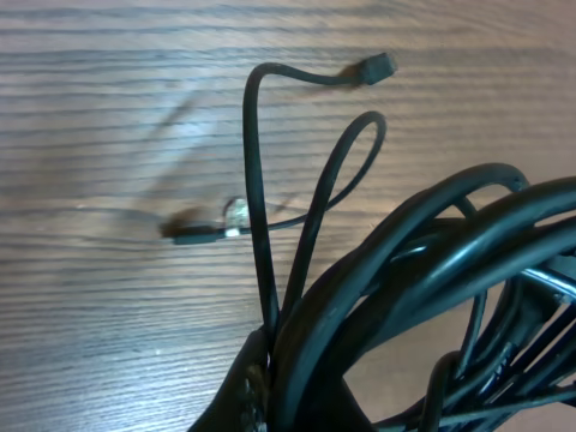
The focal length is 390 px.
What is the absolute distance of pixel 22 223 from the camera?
0.18 metres

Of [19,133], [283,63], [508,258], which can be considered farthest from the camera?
[283,63]

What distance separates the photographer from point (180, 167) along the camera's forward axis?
0.20 m

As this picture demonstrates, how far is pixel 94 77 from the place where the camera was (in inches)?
7.19

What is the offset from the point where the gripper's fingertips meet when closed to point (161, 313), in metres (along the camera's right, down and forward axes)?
(-0.068, 0.019, 0.115)

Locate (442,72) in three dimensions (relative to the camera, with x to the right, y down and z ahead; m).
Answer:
(0.104, -0.097, 0.261)

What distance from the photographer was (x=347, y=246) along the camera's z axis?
251 mm

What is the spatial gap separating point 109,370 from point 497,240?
0.654ft

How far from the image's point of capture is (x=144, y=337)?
0.21m

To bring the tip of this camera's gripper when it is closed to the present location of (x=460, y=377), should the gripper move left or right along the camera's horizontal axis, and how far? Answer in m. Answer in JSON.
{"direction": "right", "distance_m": 0.055}

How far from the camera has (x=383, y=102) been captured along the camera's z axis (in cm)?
24.6

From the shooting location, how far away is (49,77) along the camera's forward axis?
0.577ft

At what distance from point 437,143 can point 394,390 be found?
18.1cm

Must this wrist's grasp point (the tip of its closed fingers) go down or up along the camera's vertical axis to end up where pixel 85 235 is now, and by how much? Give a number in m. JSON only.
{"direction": "up", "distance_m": 0.024}

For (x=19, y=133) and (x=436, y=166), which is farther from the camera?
(x=436, y=166)

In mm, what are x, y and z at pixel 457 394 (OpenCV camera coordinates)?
(54, 57, 122)

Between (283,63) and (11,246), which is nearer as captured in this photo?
(11,246)

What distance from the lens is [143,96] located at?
19.2 centimetres

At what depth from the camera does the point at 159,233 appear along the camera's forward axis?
8.02 inches

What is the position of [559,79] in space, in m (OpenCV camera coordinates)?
(0.220, -0.110, 0.309)

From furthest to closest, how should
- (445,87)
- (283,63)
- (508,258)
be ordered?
(445,87), (283,63), (508,258)

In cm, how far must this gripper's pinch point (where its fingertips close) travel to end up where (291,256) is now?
14.1

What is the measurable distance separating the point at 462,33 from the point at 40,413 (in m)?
0.34

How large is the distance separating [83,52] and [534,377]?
0.22 metres

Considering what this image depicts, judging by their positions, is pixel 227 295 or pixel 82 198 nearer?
pixel 82 198

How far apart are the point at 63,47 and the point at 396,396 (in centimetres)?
29.9

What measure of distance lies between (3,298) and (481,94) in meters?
0.32
